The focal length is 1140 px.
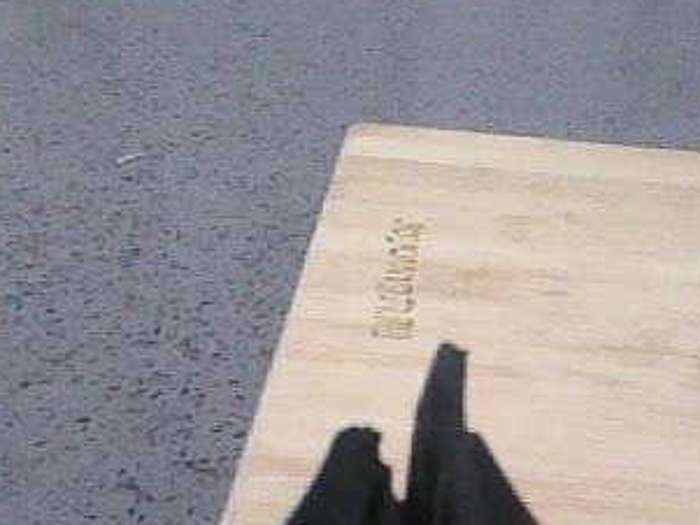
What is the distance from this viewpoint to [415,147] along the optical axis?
392 millimetres

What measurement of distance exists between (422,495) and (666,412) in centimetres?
14.8

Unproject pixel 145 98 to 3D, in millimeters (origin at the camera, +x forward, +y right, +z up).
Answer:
(478, -84, 68)

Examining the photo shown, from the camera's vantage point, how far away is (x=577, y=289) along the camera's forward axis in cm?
30.4

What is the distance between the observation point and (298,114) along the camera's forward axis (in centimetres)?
47.0

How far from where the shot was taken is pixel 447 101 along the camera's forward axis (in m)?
0.497

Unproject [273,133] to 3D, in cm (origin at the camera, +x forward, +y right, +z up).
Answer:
(44.9, -3.0, 5.1)

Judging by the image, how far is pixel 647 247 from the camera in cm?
32.9

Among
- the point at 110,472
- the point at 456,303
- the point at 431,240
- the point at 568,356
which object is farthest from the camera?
the point at 431,240

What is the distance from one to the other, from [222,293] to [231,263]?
0.019 meters

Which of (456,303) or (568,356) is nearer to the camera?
(568,356)

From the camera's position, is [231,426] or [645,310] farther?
[645,310]

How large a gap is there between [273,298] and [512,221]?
0.249 ft

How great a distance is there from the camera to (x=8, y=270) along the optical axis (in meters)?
0.334

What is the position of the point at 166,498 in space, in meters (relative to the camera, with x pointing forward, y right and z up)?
(0.243, -0.038, -0.049)

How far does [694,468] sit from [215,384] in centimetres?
11.6

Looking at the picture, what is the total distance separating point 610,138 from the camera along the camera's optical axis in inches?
18.26

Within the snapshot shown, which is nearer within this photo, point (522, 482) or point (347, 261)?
point (522, 482)

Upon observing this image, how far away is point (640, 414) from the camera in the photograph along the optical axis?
0.821 ft

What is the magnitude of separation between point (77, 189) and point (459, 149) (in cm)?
13.0

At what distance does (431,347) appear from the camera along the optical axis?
271 mm

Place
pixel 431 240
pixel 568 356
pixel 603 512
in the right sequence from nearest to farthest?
pixel 603 512 → pixel 568 356 → pixel 431 240

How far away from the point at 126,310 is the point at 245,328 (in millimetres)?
34
